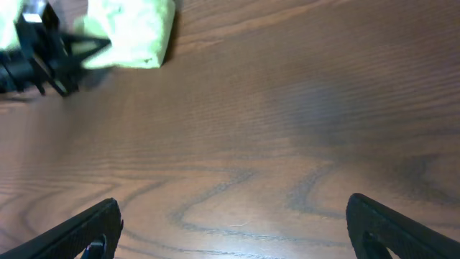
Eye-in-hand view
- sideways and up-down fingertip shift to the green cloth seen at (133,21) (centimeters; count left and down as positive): (14.3, -7.2)
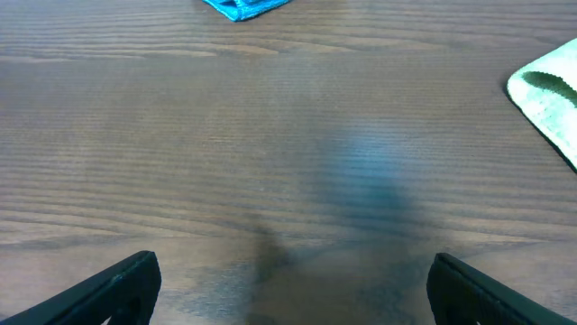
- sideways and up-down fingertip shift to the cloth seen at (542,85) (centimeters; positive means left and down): (-19.5, -2.7)
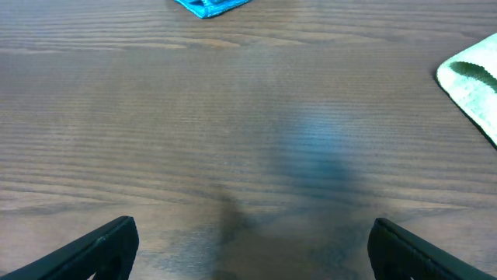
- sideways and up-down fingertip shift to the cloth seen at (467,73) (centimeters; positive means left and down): (-19.6, -2.7)
